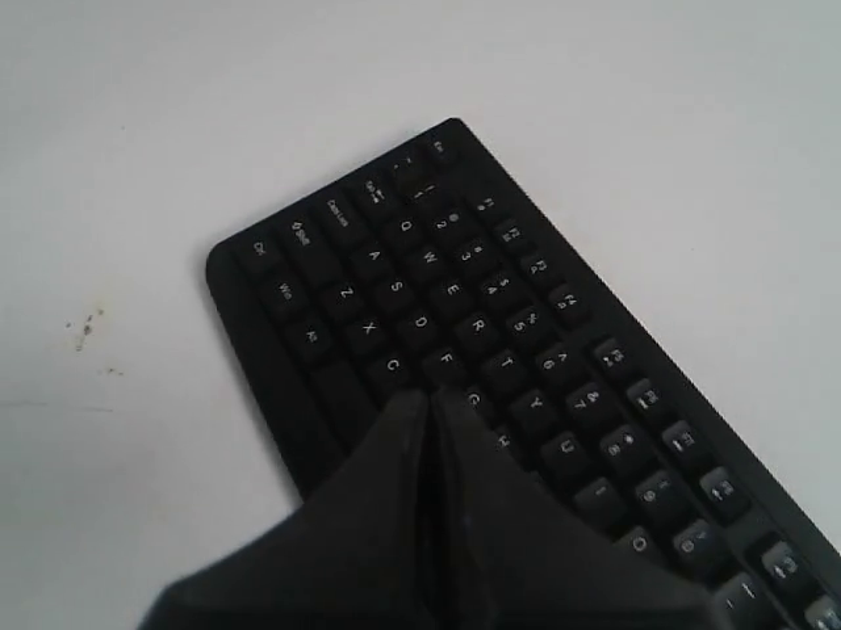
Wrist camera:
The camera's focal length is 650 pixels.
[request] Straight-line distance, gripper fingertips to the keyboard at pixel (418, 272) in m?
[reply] roughly 0.156 meters
